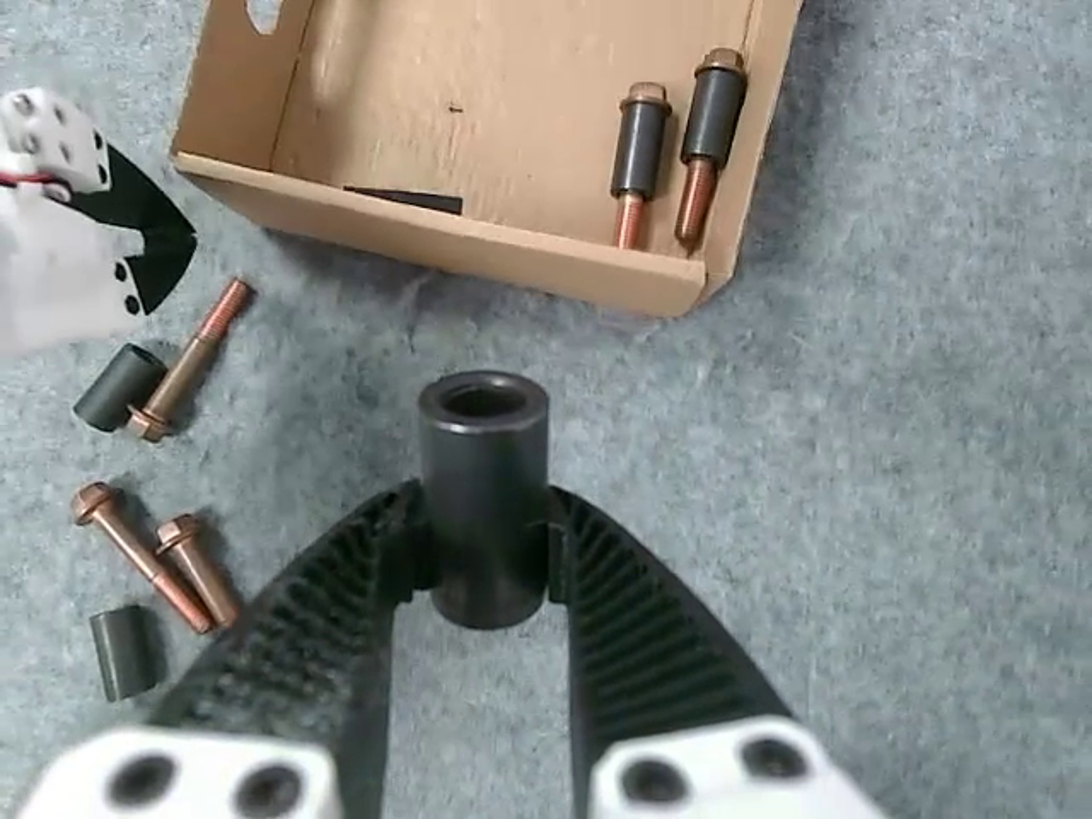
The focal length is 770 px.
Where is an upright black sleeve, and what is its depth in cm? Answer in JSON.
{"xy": [483, 451], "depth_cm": 11.8}
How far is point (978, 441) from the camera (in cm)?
30.2
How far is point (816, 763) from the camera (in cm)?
7.8
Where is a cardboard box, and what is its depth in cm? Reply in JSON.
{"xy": [340, 103], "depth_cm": 33.4}
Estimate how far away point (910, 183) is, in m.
0.312
